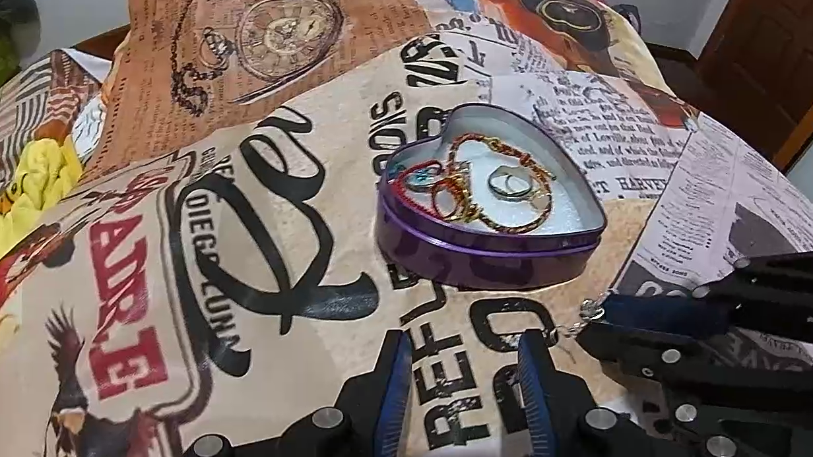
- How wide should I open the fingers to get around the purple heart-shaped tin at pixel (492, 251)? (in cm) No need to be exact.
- 10cm
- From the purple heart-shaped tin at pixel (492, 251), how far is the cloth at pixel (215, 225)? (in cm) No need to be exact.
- 14cm
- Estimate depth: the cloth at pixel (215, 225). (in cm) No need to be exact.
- 17cm
